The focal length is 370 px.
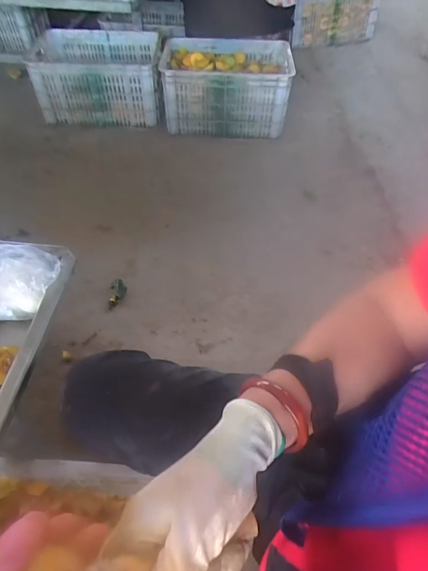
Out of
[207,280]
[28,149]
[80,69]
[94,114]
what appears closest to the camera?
[207,280]

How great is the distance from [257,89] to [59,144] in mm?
941

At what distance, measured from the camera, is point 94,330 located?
39.55 inches

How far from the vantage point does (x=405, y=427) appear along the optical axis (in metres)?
0.253

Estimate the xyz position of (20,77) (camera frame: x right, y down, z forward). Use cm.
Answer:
(-97.5, -104.7, 186.9)

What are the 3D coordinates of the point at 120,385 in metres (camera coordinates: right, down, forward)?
(-0.104, 0.111, 0.415)

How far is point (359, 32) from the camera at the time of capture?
2206 millimetres

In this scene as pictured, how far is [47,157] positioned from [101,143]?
269 mm

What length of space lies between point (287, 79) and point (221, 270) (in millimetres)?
861

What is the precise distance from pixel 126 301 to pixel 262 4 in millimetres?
1486

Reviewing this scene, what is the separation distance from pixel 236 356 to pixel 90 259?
0.518 meters

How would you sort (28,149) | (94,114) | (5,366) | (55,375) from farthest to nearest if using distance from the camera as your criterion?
(28,149) → (94,114) → (55,375) → (5,366)

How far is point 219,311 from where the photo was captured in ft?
3.453

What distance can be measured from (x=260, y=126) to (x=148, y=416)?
1537 mm

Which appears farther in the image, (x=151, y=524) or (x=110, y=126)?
(x=110, y=126)

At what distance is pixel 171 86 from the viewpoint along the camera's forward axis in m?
1.457

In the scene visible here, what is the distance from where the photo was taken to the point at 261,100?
153.3 centimetres

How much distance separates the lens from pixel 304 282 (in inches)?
44.77

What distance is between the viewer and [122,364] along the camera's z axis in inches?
17.30

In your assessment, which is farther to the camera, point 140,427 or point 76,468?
point 76,468

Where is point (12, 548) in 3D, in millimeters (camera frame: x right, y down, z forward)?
(-111, 145, 206)

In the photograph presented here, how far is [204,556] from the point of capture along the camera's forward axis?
0.715 feet

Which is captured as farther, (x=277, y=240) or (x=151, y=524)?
(x=277, y=240)
